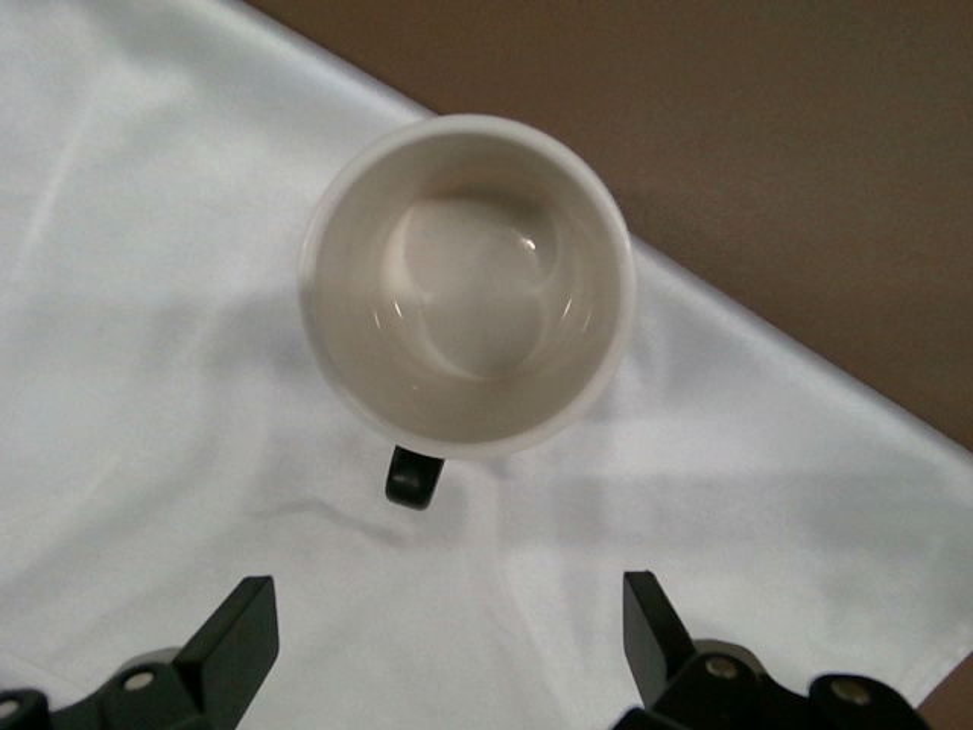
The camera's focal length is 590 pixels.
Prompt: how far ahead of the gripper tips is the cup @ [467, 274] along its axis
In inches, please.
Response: 3.5 inches.

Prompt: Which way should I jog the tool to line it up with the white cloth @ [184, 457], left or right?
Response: Left.

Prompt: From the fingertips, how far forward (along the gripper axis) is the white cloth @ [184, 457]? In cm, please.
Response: 9.9 centimeters.

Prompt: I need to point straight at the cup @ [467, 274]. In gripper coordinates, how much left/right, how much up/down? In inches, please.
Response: Right by 0.1 inches, up by 3.5 inches.

